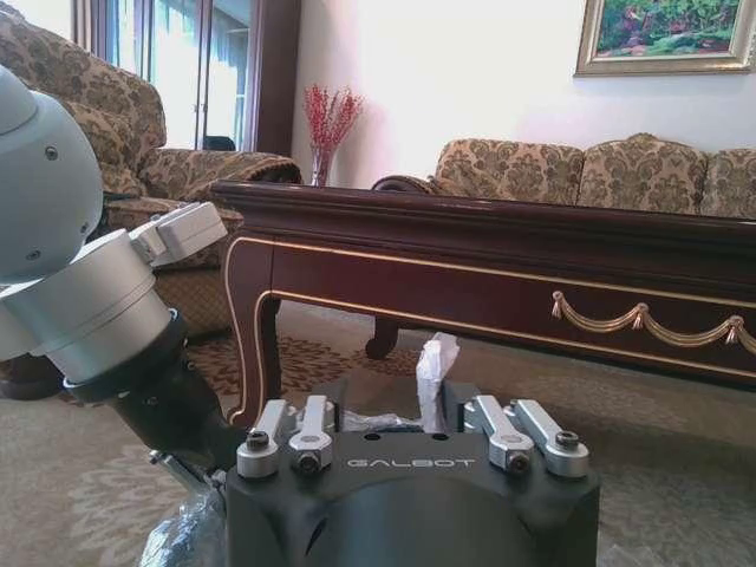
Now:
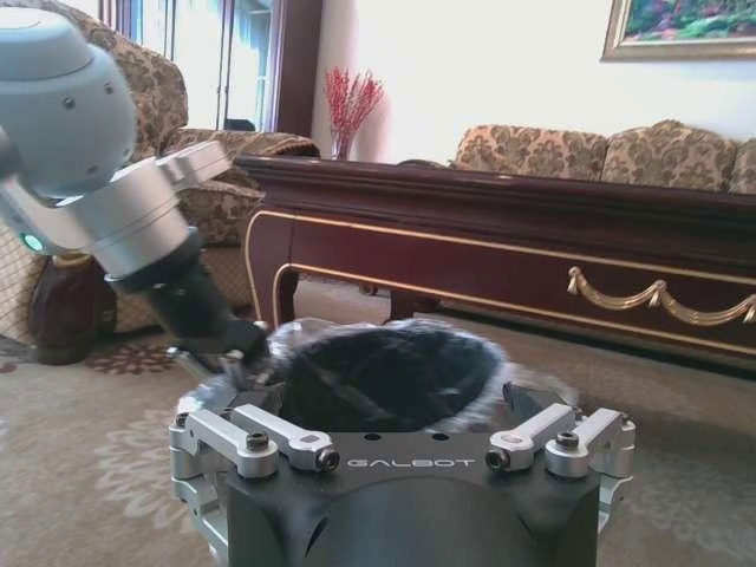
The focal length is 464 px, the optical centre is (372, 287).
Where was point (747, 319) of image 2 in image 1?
[728, 340]
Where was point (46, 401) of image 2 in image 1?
[17, 440]
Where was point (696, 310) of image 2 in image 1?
[678, 332]
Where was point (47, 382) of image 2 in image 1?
[19, 419]
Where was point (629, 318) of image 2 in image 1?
[613, 341]
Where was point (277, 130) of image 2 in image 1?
[256, 148]
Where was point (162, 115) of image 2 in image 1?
[139, 136]
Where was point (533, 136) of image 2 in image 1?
[511, 150]
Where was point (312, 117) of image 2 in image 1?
[292, 132]
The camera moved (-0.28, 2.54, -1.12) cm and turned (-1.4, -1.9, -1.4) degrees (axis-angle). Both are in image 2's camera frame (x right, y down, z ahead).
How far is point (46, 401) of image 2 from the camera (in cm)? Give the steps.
Match in image 1: (17, 440)
Lens distortion: small
Without the rotation = (17, 440) rotated by (1.4, 1.9, 1.4) degrees = (40, 416)
Shift in y = 416 - 401 = 15 px
Pixels from centre = 416 - 287 = 129 px
Depth = (focal length * move down - pixels from centre * move ahead) / shift = (464 * 2.54 - 129 * (-1.12)) / 15 = (1178.56 - (-144.48)) / 15 = 1323.04 / 15 = 88.2 cm
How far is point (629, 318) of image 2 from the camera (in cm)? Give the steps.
Match in image 1: (613, 341)
Lens distortion: small
Without the rotation = (613, 341) rotated by (1.4, 1.9, 1.4) degrees = (631, 337)
Shift in y = 337 - 318 = 19 px
Pixels from centre = 337 - 287 = 50 px
Depth = (focal length * move down - pixels from centre * move ahead) / shift = (464 * 2.54 - 50 * (-1.12)) / 19 = (1178.56 - (-56)) / 19 = 1234.56 / 19 = 65.0 cm
